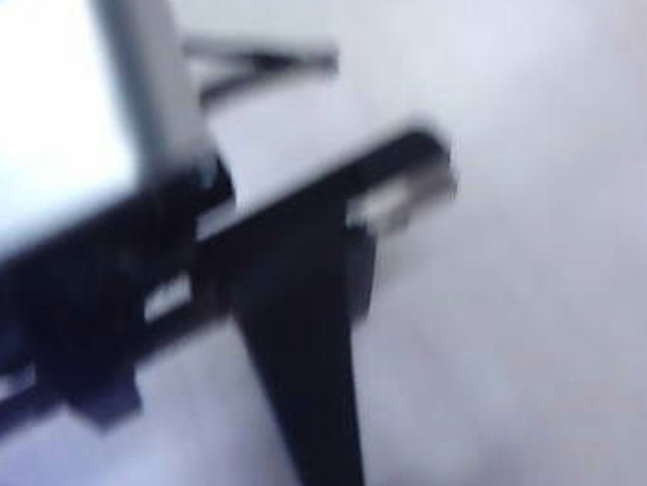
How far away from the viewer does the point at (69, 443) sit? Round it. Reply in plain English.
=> Its depth is about 26 centimeters.
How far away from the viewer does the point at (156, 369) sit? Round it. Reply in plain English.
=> Its depth is about 26 centimeters.
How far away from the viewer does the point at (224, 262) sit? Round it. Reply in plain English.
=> Its depth is about 17 centimeters.
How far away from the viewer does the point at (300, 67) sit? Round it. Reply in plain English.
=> Its depth is about 29 centimeters.
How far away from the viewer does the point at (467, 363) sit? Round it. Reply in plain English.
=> Its depth is about 23 centimeters.
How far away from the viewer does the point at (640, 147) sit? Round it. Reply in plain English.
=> Its depth is about 24 centimeters.
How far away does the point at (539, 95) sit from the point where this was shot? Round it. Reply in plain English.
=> 26 centimeters or so.
